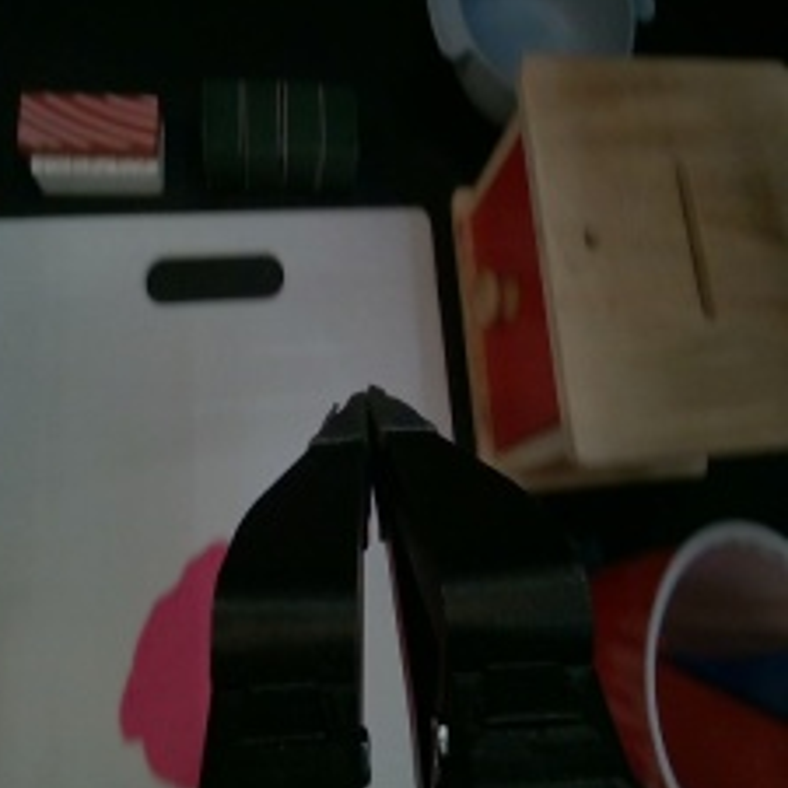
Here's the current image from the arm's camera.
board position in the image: (x=103, y=404)
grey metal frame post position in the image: Grey metal frame post not found
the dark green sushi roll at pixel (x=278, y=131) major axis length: 101 millimetres
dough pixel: (x=194, y=663)
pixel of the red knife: No red knife in this image
